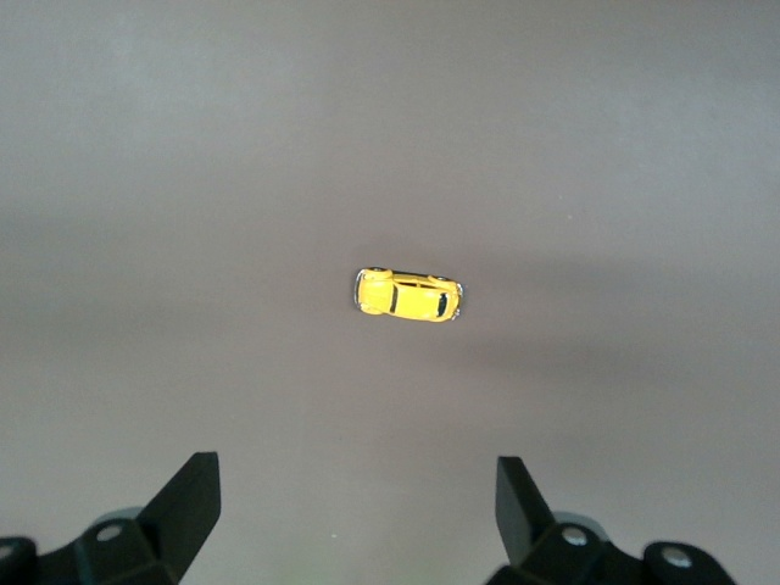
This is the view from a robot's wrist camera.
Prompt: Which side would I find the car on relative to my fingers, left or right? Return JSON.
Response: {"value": "right"}

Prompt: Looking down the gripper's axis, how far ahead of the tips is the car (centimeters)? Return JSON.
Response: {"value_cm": 31.4}

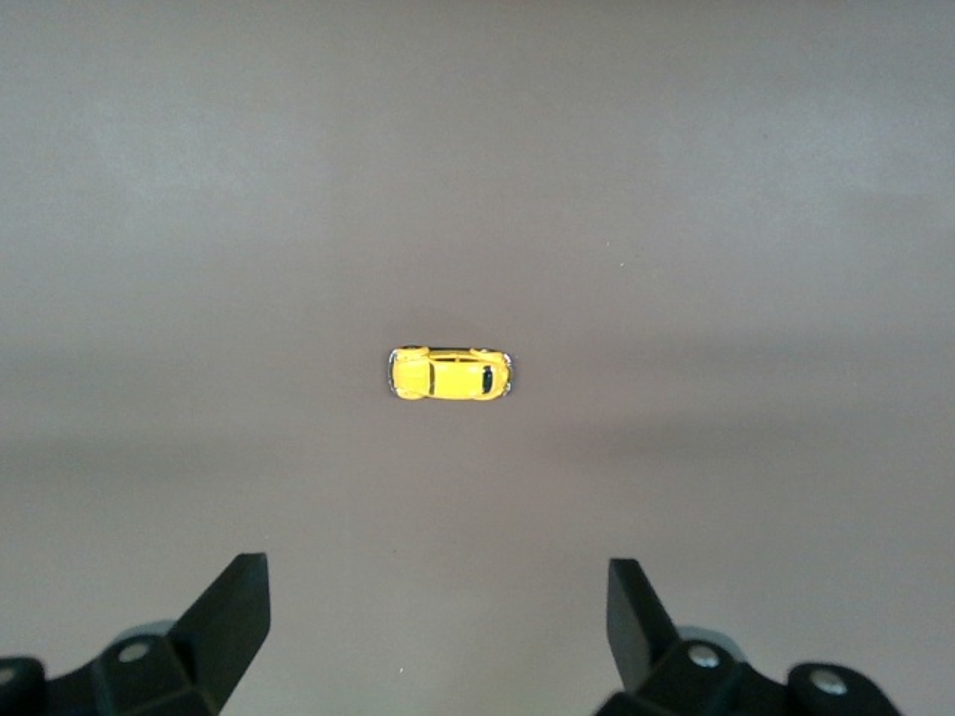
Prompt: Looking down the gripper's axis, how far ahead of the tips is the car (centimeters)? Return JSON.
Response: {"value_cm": 35.0}

